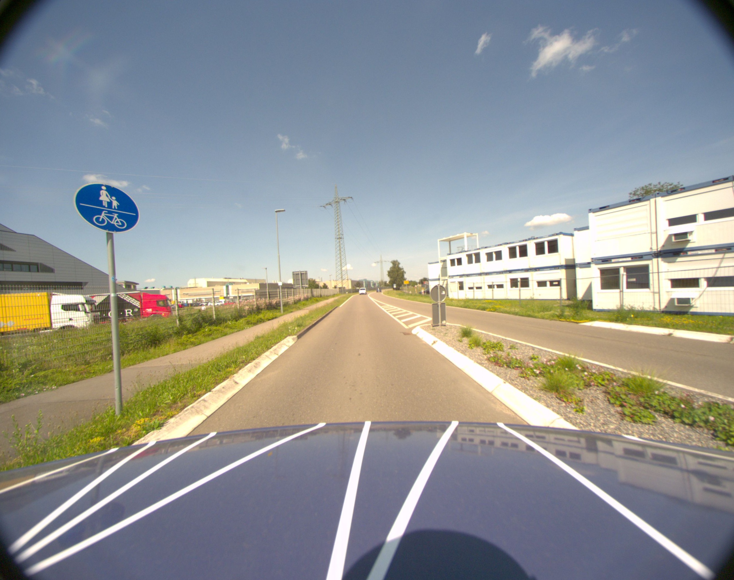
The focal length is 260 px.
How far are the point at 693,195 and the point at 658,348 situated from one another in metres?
10.1

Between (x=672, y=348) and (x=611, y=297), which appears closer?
(x=672, y=348)

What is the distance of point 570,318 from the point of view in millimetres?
9908

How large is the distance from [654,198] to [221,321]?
2139 cm

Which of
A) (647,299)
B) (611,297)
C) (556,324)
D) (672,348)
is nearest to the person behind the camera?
(672,348)

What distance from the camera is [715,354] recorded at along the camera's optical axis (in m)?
5.39

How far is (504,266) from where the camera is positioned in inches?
999

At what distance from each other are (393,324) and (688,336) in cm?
843

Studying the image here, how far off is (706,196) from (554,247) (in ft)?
47.1

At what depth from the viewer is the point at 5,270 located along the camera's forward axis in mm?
50732

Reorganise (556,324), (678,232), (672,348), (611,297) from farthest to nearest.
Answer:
(611,297) → (678,232) → (556,324) → (672,348)

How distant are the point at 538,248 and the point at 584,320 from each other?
16.6m

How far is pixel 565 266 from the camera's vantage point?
21.1m

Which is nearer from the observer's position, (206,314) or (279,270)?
(206,314)

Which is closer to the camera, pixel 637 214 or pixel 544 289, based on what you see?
pixel 637 214

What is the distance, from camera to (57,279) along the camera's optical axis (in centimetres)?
5854

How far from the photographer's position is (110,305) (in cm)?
722

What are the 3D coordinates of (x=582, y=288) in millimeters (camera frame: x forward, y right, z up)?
(19513, 16229, 309)

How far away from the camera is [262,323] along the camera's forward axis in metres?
14.7

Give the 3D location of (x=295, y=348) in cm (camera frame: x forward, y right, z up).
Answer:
(763, -216, -164)

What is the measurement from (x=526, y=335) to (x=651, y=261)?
9767 millimetres

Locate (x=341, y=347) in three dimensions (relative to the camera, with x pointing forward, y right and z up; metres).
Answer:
(7.44, -0.77, -1.59)

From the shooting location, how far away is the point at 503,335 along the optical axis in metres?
8.30
